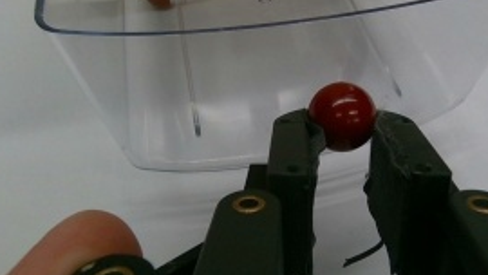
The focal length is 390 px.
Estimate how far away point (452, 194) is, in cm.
7.5
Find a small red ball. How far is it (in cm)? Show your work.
Position in the image: (342, 114)
Edge pixels: (328, 86), (362, 143)
Apparent size = √((362 − 328)² + (143 − 86)²) = 66 px
Physical size ≈ 1.7 cm
Distance = focal length × physical size ÷ apparent size = 390 × 1.7 ÷ 66 = 10.0 cm
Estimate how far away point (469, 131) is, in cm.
16.2
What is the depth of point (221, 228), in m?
0.07
